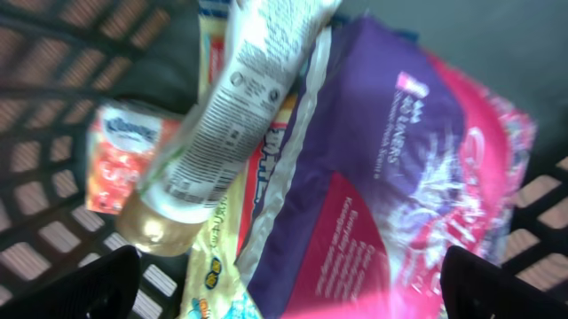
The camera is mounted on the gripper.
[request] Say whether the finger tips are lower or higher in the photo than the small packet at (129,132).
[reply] lower
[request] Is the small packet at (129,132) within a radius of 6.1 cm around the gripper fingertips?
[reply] no
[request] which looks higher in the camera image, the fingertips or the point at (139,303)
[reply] the fingertips
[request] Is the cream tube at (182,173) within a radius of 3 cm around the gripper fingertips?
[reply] no
